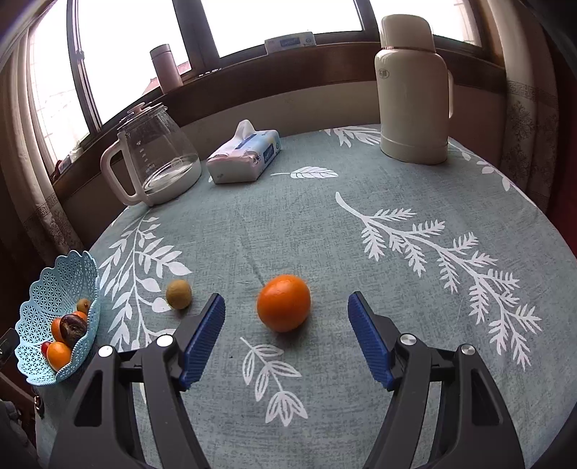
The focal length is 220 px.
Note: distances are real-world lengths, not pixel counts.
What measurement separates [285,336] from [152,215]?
346 mm

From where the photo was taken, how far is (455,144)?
0.318 metres

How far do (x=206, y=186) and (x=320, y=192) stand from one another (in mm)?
226

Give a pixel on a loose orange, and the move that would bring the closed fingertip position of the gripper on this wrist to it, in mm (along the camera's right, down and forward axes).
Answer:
[283,302], offset (-3, 6, 13)

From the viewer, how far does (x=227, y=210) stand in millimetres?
291

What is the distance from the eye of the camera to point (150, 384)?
49 mm

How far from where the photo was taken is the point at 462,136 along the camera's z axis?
50.3 cm

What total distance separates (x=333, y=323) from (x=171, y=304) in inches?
5.70

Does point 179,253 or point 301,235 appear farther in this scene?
point 179,253

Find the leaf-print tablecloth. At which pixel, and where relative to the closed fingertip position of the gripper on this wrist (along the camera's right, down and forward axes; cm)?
[396,187], offset (13.6, -9.9, 11.7)

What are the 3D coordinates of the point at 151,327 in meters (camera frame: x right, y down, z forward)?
(-0.134, 0.089, 0.179)

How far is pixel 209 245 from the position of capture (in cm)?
25.1

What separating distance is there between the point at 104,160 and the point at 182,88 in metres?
0.316

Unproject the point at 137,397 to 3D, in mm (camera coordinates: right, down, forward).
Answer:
(-128, 138, 121)

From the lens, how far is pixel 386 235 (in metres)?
0.197

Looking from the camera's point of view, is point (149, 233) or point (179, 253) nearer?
point (179, 253)

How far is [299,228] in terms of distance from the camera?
0.771ft

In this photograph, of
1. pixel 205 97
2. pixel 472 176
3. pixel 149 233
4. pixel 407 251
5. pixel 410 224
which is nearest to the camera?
pixel 407 251

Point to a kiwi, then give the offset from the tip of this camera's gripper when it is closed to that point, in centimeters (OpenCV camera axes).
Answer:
(178,294), offset (-9.9, 1.5, 5.2)

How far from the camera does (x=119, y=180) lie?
0.600m
